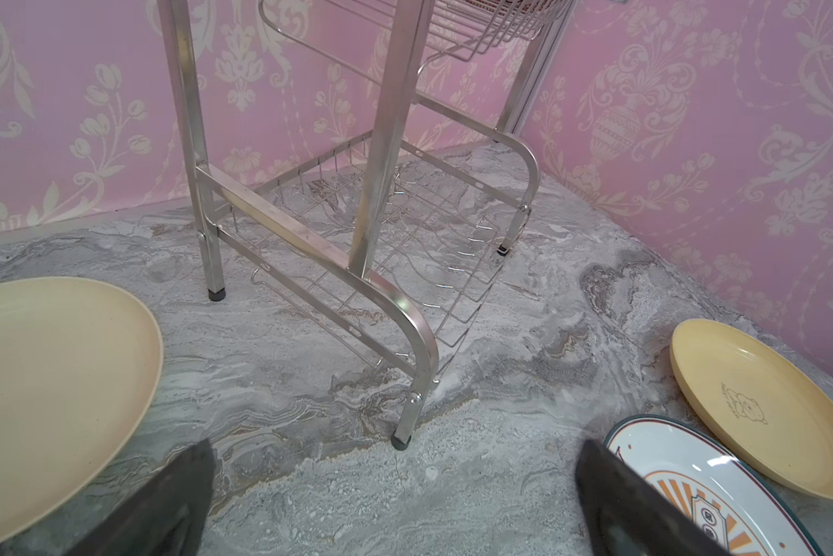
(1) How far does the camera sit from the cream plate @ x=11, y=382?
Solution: Roughly 286 mm
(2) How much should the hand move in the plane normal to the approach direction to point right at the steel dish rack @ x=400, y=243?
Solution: Right: 14 mm, down: 140 mm
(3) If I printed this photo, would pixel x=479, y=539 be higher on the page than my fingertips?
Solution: No
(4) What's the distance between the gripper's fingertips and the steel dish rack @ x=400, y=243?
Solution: Roughly 427 mm
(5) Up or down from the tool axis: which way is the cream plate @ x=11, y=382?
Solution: Down
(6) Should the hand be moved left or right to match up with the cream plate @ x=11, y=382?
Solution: Left
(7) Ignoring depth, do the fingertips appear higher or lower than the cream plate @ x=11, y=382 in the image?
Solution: Lower
